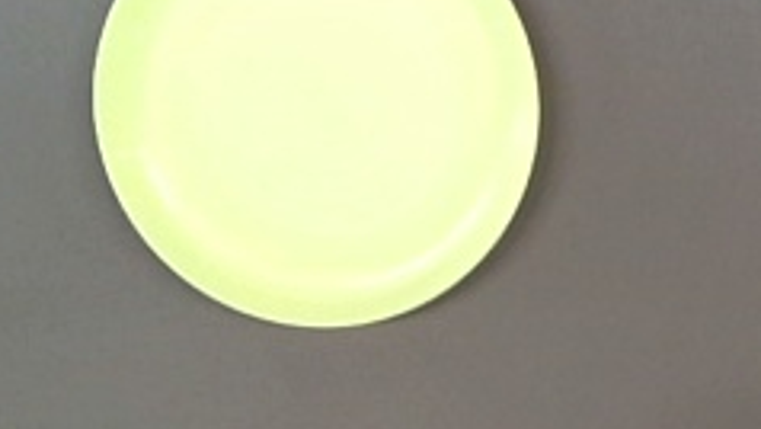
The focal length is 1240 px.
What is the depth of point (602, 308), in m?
0.541
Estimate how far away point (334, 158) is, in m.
0.526
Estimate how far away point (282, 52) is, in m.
0.517
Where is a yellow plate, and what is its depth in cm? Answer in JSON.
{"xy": [318, 107], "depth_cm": 52.2}
